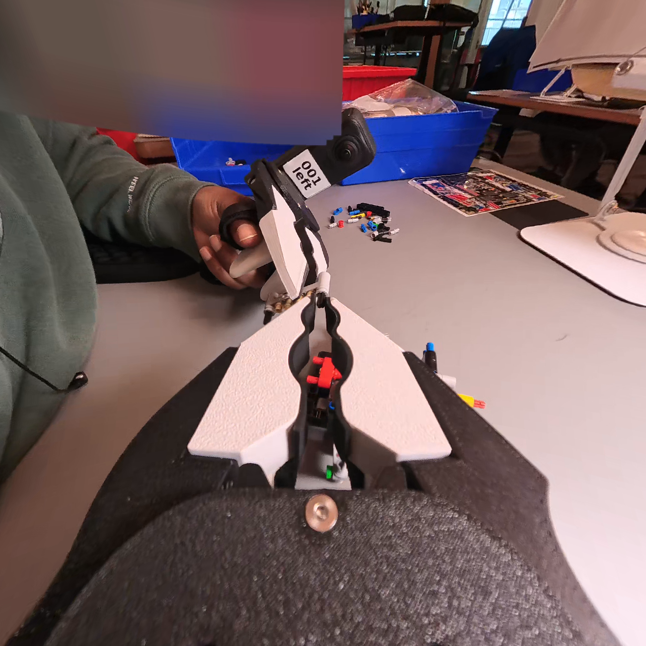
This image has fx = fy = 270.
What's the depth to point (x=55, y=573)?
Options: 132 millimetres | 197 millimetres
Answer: 132 millimetres
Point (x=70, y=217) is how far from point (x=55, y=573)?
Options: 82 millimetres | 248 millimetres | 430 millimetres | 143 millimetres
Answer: 248 millimetres
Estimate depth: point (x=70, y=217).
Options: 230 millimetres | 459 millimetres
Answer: 230 millimetres
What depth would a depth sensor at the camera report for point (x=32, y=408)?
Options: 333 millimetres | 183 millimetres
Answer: 183 millimetres
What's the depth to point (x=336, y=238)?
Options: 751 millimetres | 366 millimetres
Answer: 366 millimetres
